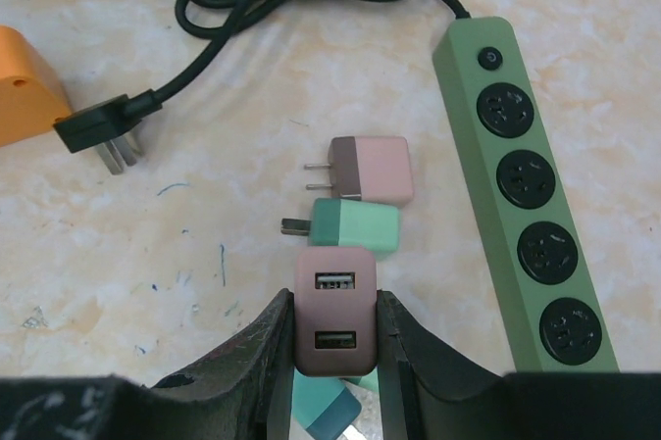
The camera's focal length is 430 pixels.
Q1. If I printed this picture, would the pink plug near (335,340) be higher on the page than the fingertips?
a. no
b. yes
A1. a. no

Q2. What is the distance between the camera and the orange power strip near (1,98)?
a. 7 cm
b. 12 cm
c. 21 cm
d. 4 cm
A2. c. 21 cm

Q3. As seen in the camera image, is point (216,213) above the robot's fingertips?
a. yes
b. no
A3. a. yes

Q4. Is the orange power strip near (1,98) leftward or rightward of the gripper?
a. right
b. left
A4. b. left

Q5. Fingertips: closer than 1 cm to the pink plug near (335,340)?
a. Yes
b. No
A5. b. No

